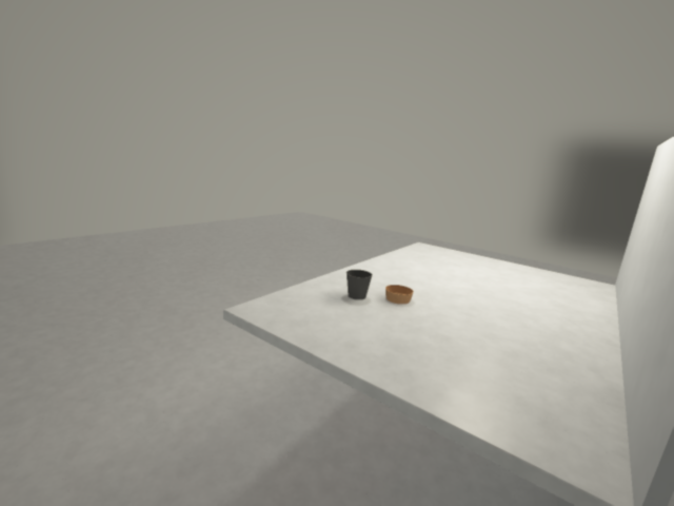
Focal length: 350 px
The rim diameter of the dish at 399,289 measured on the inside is 84 mm.
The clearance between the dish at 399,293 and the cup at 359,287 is 51 mm.
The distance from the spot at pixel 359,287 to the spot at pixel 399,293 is 156 mm.
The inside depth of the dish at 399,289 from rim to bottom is 26 mm.
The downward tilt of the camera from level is 15°.
